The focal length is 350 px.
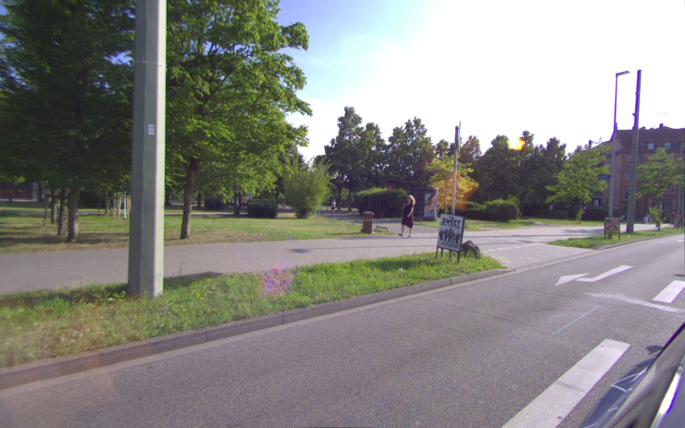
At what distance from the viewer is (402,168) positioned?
51102 millimetres

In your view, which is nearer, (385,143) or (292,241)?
(292,241)

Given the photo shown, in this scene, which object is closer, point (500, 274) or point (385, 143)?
point (500, 274)

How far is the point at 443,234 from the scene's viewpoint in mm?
9195

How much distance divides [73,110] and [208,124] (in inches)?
131

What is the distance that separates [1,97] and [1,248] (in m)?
3.77

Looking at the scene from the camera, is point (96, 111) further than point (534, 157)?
No

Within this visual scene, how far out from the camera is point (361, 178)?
48.7 metres

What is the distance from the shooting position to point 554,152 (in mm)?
56331

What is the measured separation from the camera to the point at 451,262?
342 inches

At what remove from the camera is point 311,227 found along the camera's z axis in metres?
17.1

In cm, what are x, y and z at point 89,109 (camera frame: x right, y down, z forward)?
(-628, -244, 892)

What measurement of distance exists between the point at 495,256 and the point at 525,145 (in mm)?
51279

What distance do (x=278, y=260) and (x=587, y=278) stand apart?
23.0 feet

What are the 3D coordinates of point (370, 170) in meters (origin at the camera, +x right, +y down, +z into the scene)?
(4.42, -5.25, 48.53)

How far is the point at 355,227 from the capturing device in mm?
18150

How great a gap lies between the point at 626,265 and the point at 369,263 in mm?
7623

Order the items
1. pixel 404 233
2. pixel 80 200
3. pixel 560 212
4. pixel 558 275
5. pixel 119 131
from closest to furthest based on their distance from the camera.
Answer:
pixel 558 275, pixel 80 200, pixel 404 233, pixel 119 131, pixel 560 212

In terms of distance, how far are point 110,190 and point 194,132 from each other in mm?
28471

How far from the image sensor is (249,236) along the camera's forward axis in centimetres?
1225

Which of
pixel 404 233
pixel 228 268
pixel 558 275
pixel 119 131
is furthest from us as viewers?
pixel 119 131

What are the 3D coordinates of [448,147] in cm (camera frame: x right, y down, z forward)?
(1629, -880, 5212)

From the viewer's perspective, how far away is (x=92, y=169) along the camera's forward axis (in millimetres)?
9461
